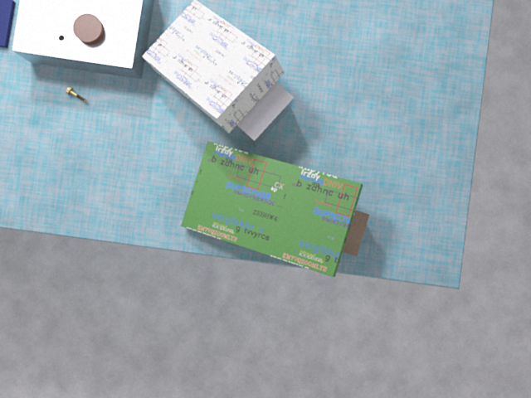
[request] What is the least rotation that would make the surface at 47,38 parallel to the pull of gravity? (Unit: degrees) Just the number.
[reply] 90
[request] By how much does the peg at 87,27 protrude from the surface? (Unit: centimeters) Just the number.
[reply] 1.3
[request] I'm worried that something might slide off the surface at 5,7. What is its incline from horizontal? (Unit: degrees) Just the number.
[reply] 0
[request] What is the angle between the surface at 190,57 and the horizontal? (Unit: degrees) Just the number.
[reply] 26
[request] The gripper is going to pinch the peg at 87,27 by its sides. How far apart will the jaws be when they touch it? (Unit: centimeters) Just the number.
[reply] 3.9
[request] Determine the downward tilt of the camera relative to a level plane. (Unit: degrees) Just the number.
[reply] 88
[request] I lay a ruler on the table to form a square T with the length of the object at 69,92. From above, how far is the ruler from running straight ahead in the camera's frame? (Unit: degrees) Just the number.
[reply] 32
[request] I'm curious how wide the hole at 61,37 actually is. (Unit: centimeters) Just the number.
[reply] 0.9
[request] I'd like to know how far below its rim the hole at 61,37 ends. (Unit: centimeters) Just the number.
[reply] 0.9
